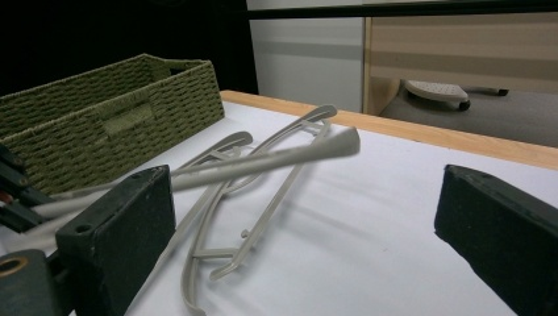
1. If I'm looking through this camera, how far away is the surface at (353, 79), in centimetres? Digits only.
153.2
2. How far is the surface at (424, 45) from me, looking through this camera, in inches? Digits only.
50.4
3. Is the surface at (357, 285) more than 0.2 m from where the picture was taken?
Yes
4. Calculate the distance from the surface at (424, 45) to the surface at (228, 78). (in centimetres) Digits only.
98.8
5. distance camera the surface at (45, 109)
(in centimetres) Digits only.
56.9
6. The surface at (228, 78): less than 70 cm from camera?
No
